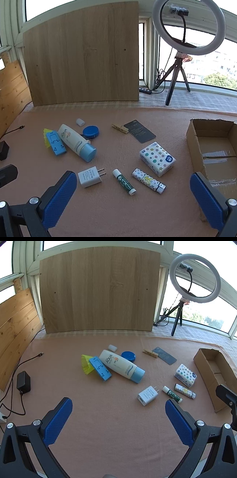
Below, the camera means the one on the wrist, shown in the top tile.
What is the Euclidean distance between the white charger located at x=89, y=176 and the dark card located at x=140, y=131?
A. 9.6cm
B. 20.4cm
B.

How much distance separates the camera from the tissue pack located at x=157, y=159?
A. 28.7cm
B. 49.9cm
A.

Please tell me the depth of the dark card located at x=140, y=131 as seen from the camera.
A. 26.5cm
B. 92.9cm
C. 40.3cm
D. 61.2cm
C.

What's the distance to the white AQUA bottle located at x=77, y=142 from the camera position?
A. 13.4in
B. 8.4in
A.

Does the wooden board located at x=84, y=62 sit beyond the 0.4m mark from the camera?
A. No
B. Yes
B.

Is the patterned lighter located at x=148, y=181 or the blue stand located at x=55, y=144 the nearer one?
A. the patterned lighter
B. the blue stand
A.

